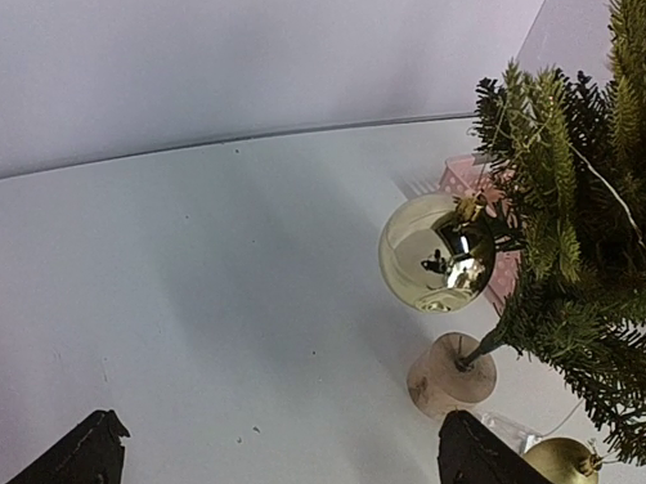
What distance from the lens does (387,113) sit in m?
0.76

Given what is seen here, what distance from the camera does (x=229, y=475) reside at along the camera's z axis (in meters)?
0.31

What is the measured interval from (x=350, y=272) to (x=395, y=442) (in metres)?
0.19

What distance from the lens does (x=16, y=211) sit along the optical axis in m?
0.40

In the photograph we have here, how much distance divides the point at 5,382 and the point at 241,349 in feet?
0.71

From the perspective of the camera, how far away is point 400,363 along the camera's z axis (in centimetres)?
42.5

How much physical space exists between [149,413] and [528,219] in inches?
12.21

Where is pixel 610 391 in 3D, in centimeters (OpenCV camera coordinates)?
(16.8, 8.8, 20.9)

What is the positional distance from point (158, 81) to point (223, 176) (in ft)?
0.47

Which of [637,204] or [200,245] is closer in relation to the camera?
[637,204]

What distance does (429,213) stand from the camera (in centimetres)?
19.6

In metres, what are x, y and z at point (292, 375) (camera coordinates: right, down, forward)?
(-0.026, 0.121, 0.386)

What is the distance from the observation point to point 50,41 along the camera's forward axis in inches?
14.33

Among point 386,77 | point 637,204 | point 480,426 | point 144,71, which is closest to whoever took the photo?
point 480,426

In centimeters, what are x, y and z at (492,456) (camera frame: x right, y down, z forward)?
(3.4, 4.2, 7.5)

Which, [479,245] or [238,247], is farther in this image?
[238,247]

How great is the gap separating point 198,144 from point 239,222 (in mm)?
169

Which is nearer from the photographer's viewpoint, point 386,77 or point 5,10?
point 5,10

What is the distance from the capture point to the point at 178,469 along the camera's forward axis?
11.84 inches

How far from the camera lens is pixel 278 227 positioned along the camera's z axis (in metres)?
0.50

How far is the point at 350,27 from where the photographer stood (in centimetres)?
56.7

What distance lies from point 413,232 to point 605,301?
0.11 metres

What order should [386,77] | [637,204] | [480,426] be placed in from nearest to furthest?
1. [480,426]
2. [637,204]
3. [386,77]
